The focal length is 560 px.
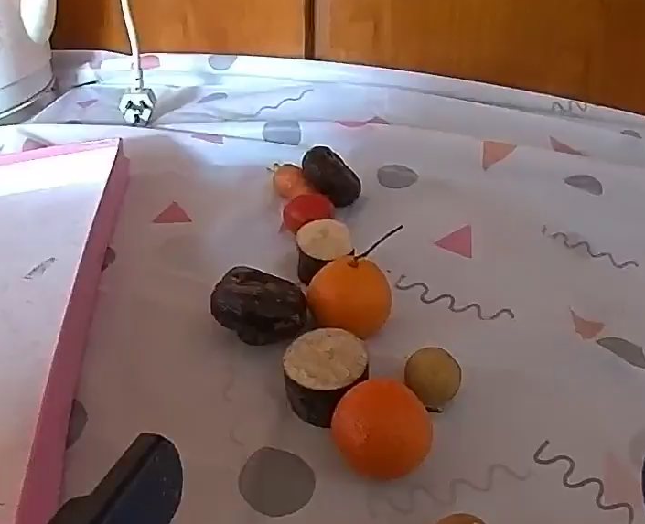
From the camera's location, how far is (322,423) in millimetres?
226

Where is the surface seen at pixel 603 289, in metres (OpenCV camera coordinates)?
(0.163, 0.016, 0.299)

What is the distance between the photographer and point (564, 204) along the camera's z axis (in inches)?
14.39

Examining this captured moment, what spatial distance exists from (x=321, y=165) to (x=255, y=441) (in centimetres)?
18.8

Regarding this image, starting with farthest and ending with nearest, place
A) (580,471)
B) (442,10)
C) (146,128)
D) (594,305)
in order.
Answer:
(442,10), (146,128), (594,305), (580,471)

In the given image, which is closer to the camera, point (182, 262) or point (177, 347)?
point (177, 347)

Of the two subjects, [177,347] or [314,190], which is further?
[314,190]

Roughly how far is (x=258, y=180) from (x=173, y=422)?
0.206 meters

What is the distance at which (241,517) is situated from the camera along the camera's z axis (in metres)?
0.193

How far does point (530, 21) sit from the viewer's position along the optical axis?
0.456 metres

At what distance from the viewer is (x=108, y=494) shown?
0.285ft

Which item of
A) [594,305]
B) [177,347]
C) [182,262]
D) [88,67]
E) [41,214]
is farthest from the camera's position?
[88,67]

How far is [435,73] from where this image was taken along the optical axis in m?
0.510

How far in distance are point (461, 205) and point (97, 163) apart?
0.834 feet

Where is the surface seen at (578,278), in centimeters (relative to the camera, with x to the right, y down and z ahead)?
(15.0, 1.0, 30.7)

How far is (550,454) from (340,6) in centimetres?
44.1

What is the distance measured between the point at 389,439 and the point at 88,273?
18.0 cm

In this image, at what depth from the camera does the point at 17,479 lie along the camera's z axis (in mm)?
194

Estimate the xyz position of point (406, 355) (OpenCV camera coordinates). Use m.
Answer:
(0.039, 0.044, 0.261)

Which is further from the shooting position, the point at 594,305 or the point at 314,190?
the point at 314,190

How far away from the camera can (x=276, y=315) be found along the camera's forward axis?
25.1cm

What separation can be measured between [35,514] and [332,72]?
0.454m

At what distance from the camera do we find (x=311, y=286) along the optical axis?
0.272 meters
